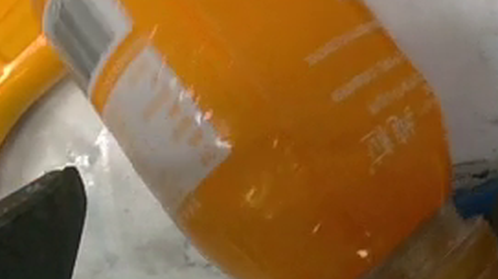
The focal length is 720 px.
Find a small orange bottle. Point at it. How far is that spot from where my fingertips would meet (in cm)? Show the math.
Where the fingertips would meet: pixel (286, 189), depth ≈ 14.9 cm
Small orange bottle: pixel (261, 100), depth ≈ 13.2 cm
Ahead = object depth - fingertip depth = 13.2 - 14.9 = -1.7 cm
Right of the fingertips ≈ -0.4 cm
Down from the fingertips ≈ -1.9 cm
Distance = √(ahead² + right² + down²) = √((-1.7)² + (-0.4)² + (-1.9)²) = 2.6 cm
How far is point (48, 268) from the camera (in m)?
0.131
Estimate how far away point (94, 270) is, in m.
0.214
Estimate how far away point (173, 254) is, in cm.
20.8
